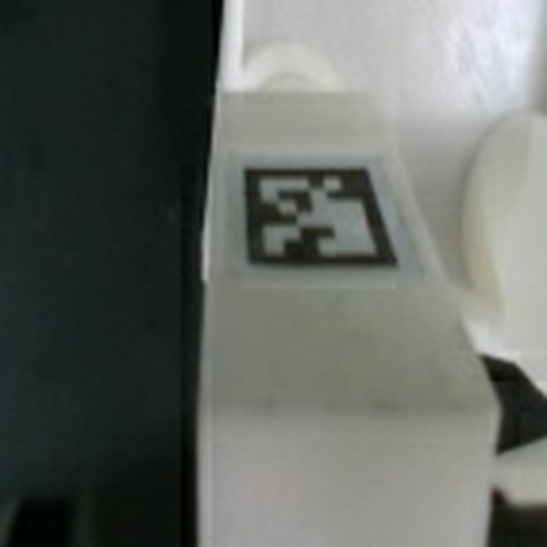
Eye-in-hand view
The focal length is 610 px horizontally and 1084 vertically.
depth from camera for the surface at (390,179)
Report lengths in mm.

92 millimetres

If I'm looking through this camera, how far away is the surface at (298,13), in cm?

15.7 centimetres

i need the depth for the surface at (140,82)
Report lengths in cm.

15.6 centimetres

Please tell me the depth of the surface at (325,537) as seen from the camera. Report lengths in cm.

6.4 centimetres

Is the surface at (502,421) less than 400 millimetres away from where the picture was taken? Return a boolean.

true

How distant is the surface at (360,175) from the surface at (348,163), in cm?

0.3 centimetres

